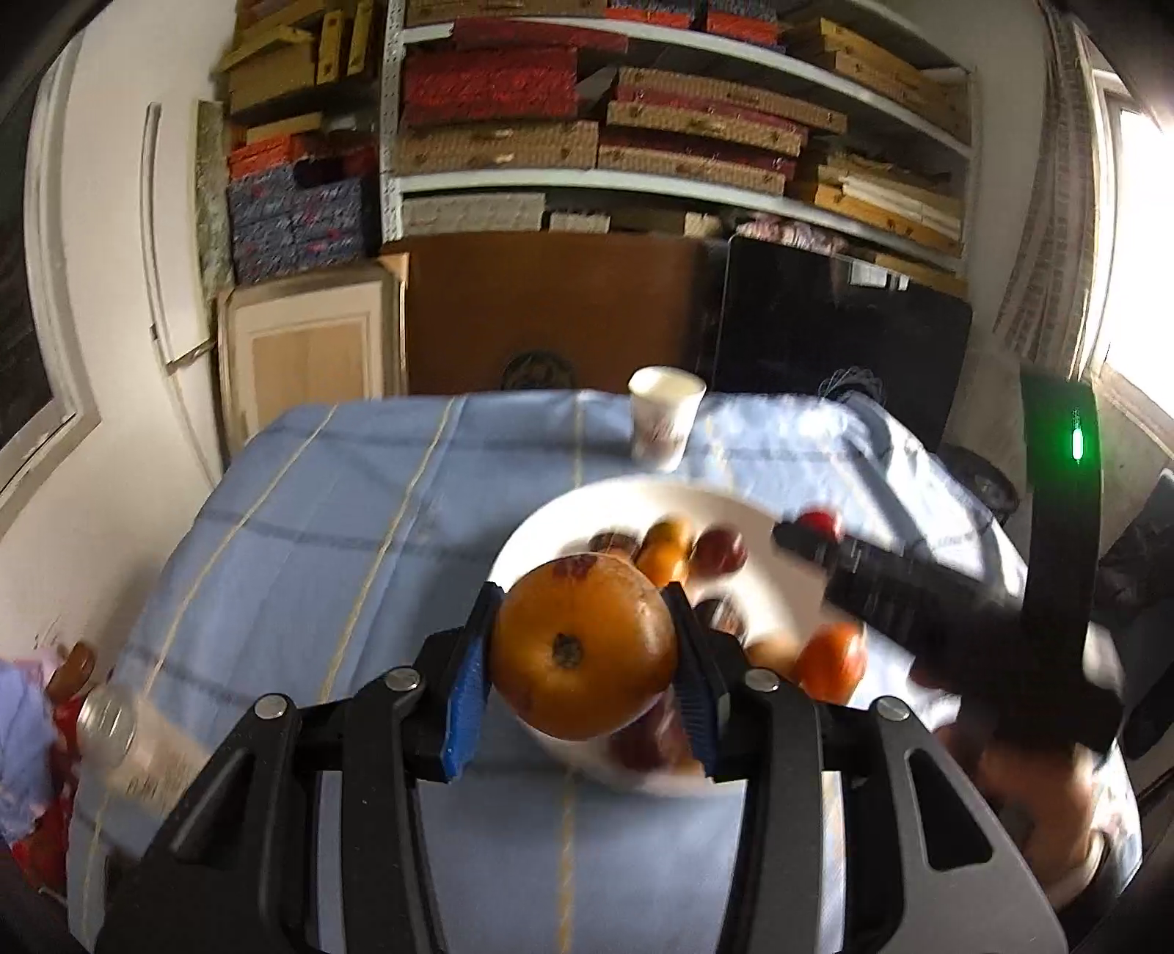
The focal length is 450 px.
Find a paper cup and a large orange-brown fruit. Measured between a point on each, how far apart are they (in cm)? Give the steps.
Paper cup: at (666, 395), depth ≈ 40.9 cm
Large orange-brown fruit: at (585, 641), depth ≈ 9.0 cm
Difference across the image ≈ 13.9 cm
Depth difference = 40.9 - 9.0 = 31.9 cm
Distance = √(difference across the image² + depth difference²) = √(13.9² + 31.9²) = 34.8 cm
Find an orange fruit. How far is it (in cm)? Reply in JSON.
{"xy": [829, 667], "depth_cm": 20.8}
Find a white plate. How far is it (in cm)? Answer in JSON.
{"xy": [776, 588], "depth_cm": 32.4}
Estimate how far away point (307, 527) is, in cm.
35.5
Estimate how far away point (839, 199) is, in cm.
94.3
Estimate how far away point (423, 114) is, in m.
0.78
